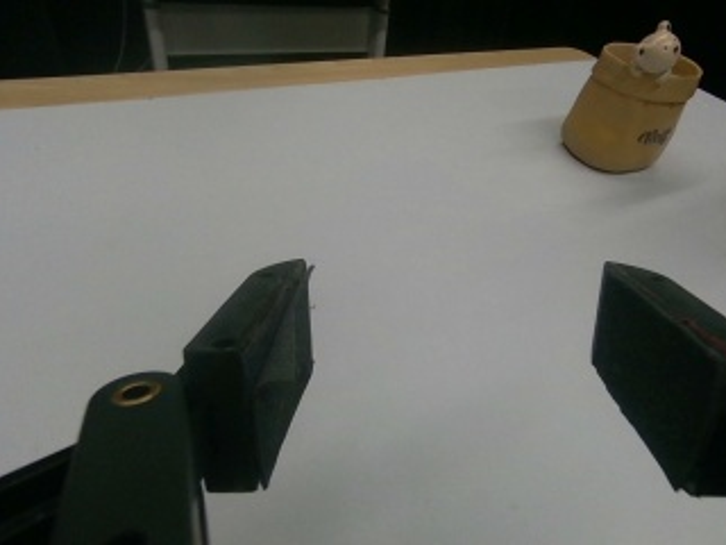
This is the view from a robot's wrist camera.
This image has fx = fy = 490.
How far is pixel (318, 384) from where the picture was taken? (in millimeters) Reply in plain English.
It's roughly 208 millimeters from the lens.
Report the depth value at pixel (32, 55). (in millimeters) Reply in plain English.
Depth: 1369 millimeters.
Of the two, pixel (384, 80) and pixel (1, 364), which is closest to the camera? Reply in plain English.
Pixel (1, 364), by the look of it.
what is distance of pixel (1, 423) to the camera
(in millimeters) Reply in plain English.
Pixel (1, 423) sits about 183 millimeters away.
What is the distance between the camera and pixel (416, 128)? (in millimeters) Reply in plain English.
Roughly 395 millimeters.
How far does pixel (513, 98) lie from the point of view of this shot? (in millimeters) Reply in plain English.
Pixel (513, 98) sits about 471 millimeters away.
